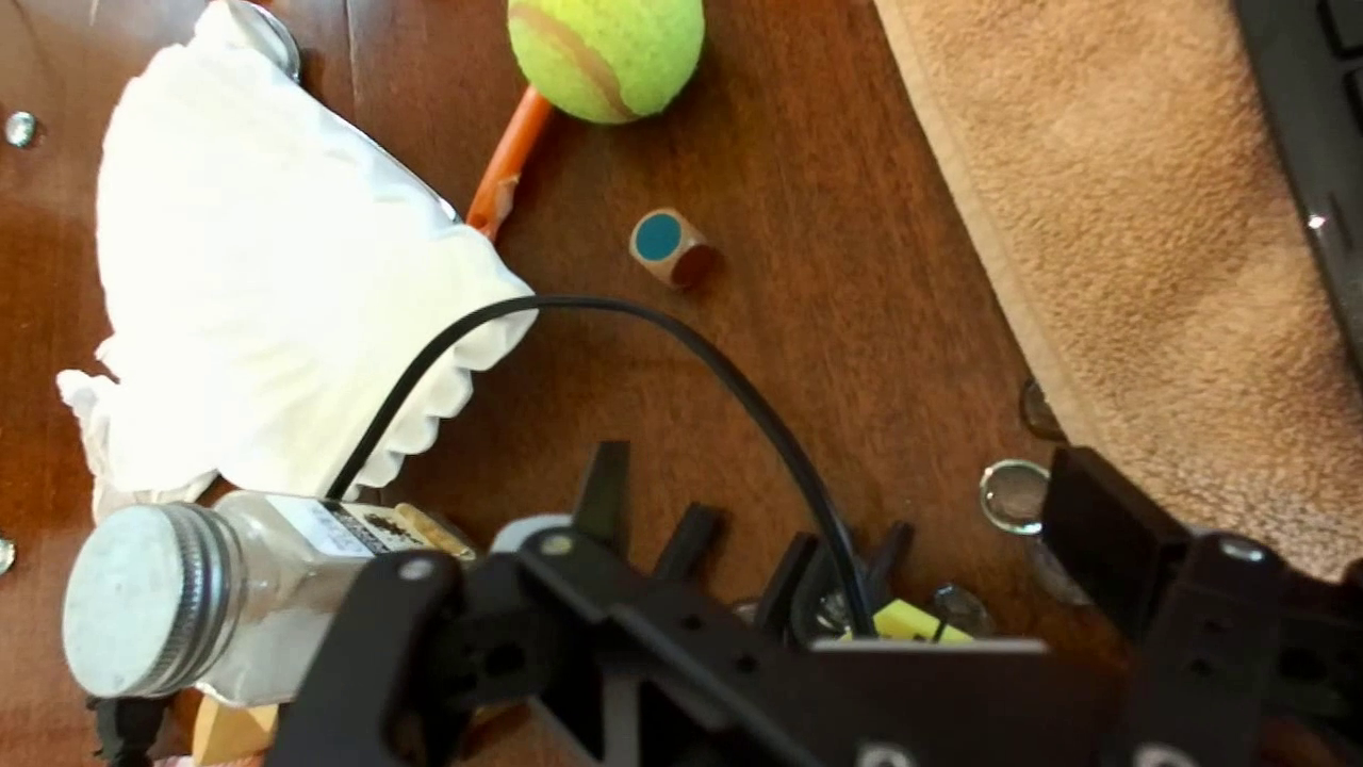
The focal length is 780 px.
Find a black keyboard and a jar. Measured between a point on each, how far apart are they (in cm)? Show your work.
Black keyboard: pixel (1303, 33), depth ≈ 17.5 cm
Jar: pixel (206, 587), depth ≈ 17.0 cm
Offset across the image ≈ 27.2 cm
Depth offset = 17.5 - 17.0 = 0.5 cm
Distance = √(offset across the image² + depth offset²) = √(27.2² + 0.5²) = 27.2 cm
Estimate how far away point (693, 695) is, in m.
0.082
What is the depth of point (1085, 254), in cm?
20.1
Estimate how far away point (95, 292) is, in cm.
40.3
